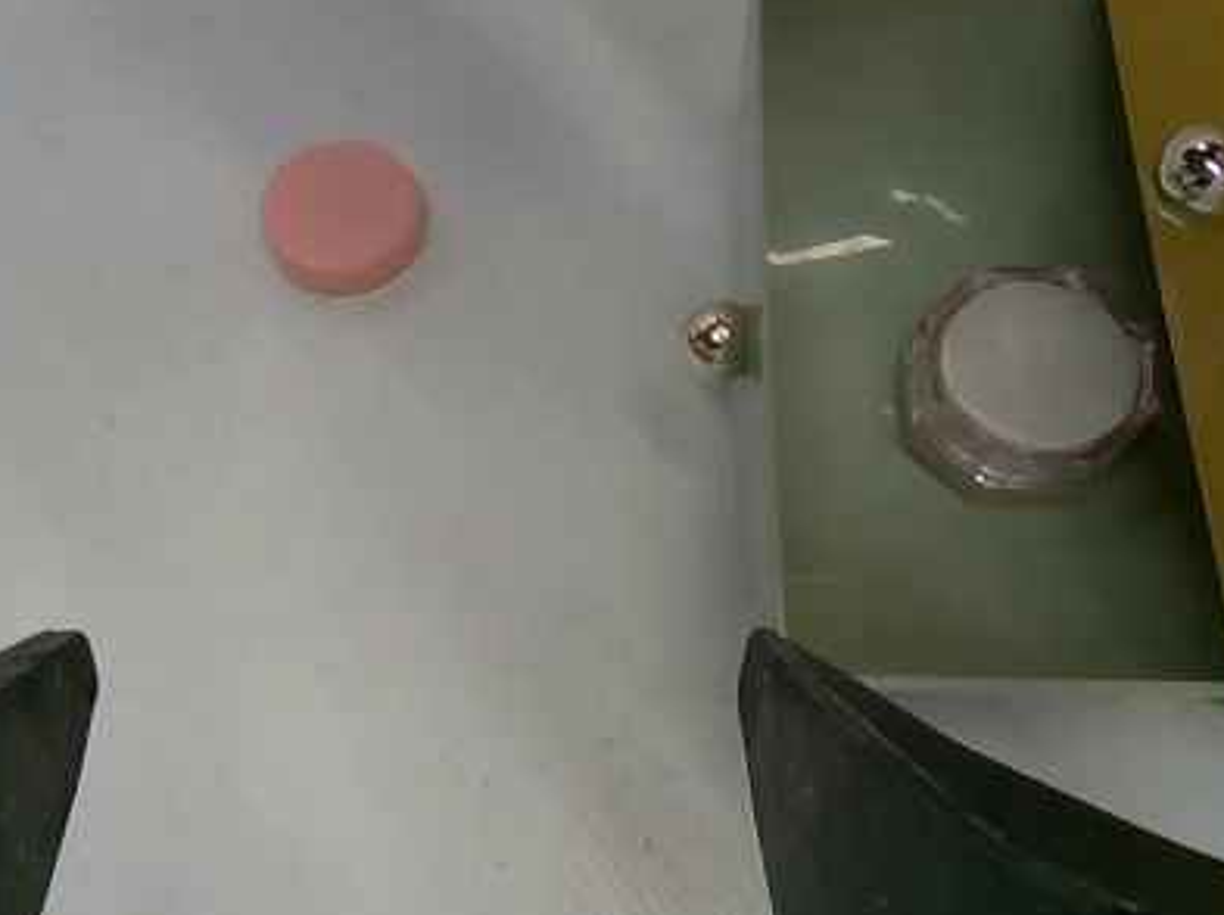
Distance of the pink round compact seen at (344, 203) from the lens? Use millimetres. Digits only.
419
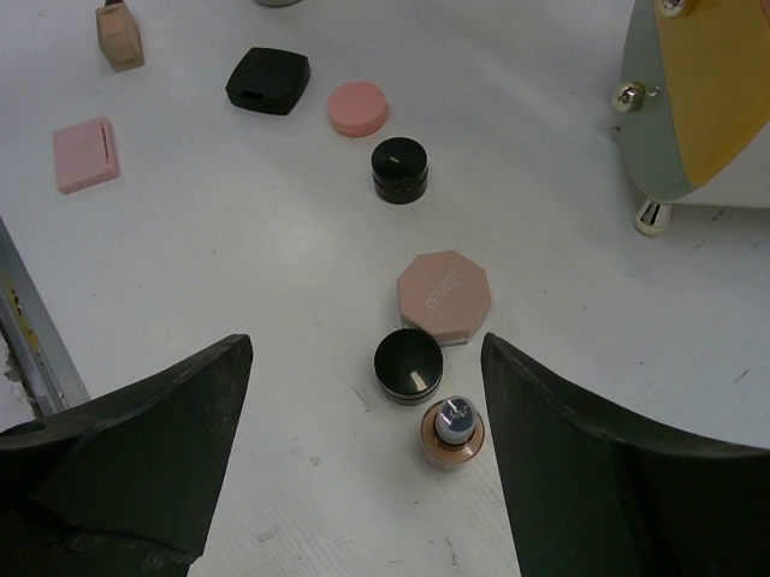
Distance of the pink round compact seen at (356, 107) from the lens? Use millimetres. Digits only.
427
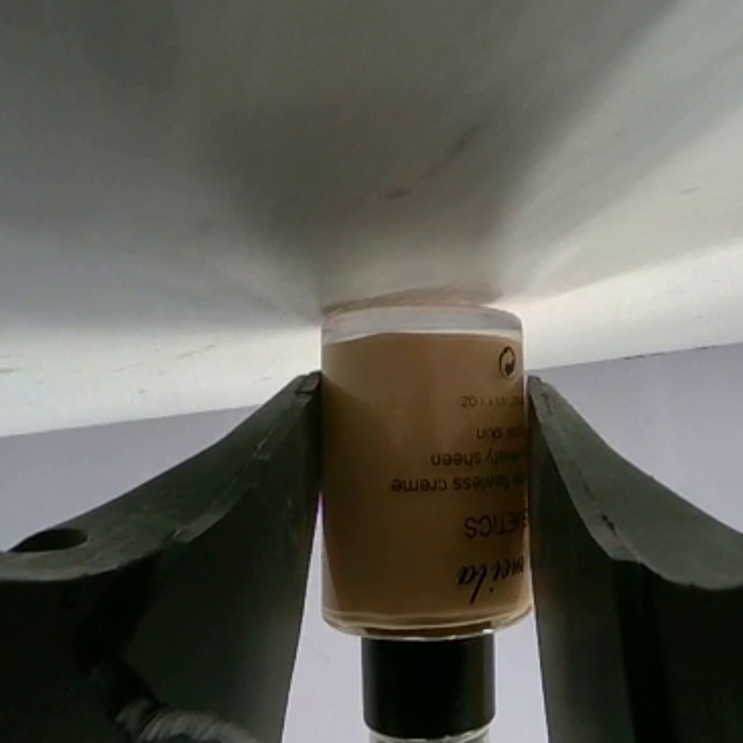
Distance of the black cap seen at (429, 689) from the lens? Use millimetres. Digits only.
118
